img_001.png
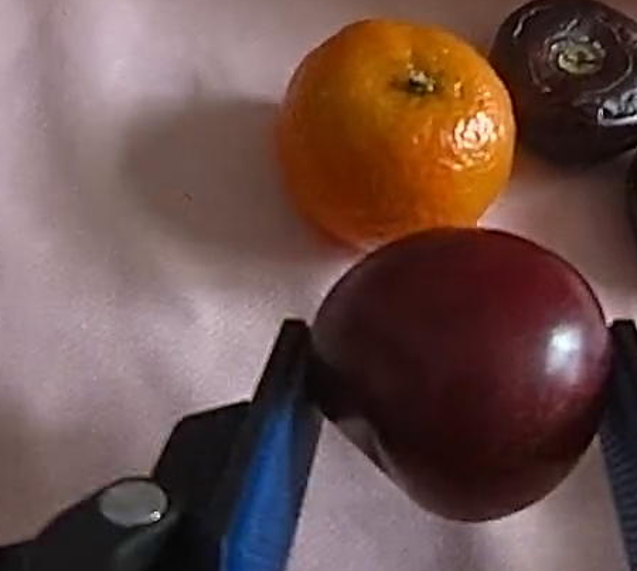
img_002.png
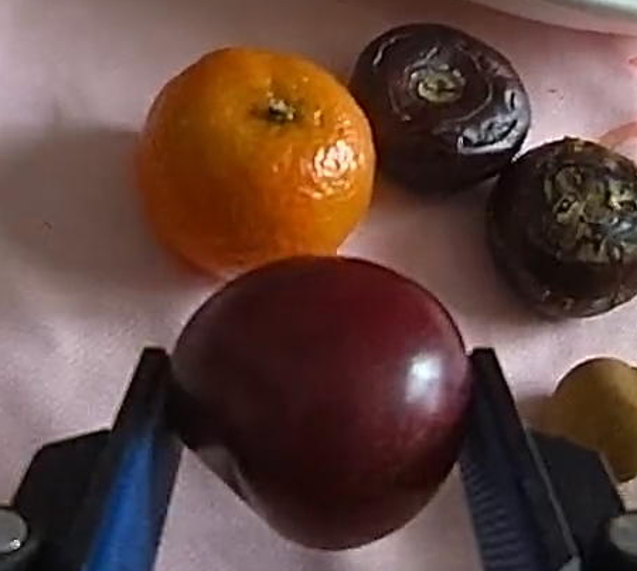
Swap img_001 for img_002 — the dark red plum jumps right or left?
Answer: Left
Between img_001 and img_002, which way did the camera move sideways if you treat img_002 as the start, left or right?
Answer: Left
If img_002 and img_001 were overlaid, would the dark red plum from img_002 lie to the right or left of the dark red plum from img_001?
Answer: Left
